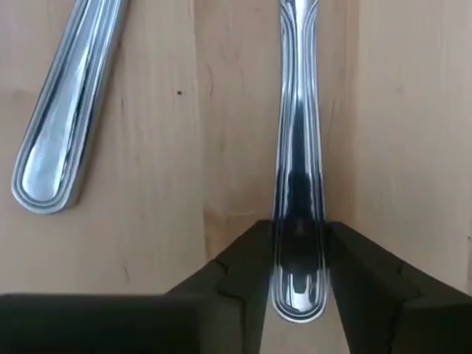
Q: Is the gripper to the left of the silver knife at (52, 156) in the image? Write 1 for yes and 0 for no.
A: 0
